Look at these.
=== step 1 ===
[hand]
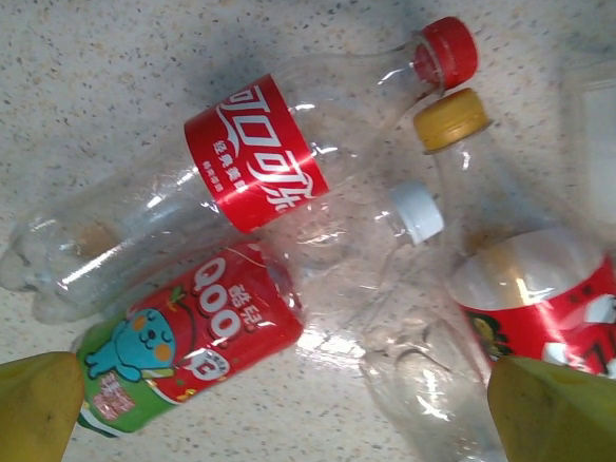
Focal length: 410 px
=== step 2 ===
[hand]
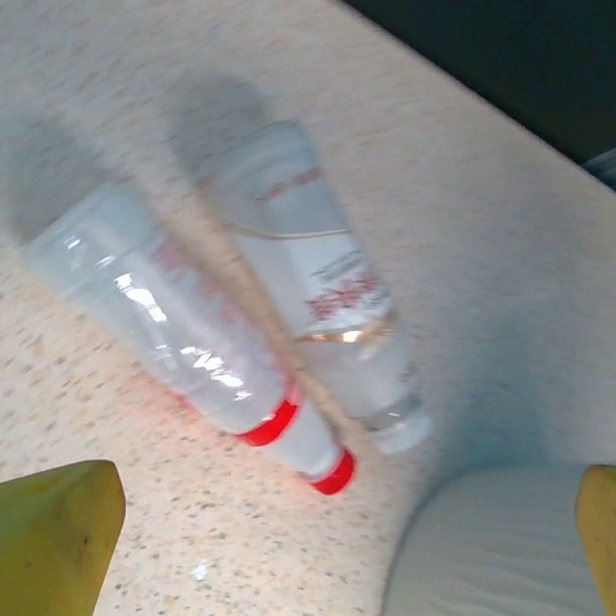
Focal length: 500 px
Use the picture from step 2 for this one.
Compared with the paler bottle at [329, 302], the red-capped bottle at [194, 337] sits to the left in the photo.
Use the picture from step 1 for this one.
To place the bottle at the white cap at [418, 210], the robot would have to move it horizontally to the right in the image.
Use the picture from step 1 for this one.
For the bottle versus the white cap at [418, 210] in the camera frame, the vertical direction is up.
